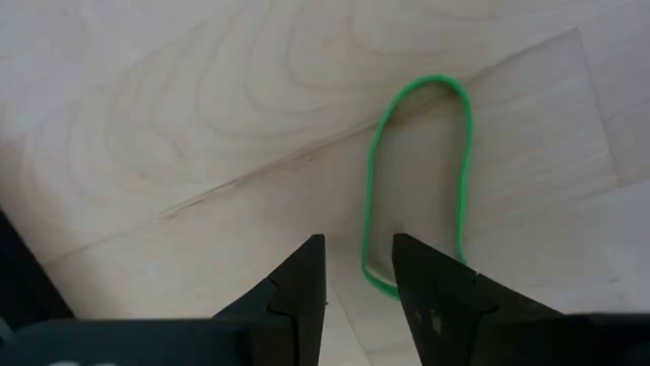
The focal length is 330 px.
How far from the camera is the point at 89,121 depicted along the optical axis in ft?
0.361

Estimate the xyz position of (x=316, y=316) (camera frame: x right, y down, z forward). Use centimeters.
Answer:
(-0.3, 3.2, 8.0)

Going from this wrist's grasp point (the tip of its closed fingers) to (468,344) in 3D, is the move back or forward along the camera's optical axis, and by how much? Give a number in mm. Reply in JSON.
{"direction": "back", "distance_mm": 50}

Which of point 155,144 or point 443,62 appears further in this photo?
point 155,144

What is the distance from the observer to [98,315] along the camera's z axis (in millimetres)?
134

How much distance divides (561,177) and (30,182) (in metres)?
0.178

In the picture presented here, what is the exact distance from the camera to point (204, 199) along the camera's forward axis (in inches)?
4.39

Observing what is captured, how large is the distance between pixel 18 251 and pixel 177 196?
6.9cm

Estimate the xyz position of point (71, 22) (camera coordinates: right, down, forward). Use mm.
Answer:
(-80, -51, 102)

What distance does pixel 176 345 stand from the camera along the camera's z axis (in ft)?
0.114

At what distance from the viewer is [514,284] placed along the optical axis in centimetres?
10.3

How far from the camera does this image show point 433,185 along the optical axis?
98 mm

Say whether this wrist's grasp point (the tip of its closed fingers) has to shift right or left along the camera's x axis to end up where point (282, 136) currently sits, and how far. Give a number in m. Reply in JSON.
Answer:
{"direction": "left", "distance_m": 0.024}

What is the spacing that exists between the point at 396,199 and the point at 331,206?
0.067 ft

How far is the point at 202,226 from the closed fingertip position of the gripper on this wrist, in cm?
5.4

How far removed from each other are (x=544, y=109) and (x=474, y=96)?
19mm

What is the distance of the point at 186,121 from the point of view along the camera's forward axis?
0.105m

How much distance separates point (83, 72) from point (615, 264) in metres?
0.175

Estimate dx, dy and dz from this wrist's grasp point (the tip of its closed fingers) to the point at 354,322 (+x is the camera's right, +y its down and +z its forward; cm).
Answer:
(-0.1, 2.9, 0.6)

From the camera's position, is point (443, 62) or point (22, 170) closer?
point (443, 62)

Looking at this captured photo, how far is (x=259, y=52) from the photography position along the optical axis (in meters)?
0.095

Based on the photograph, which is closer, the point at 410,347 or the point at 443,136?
the point at 443,136

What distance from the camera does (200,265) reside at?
0.119m

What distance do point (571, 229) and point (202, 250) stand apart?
11.9cm

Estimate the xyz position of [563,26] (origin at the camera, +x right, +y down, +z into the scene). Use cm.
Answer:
(5.9, -4.0, 8.2)
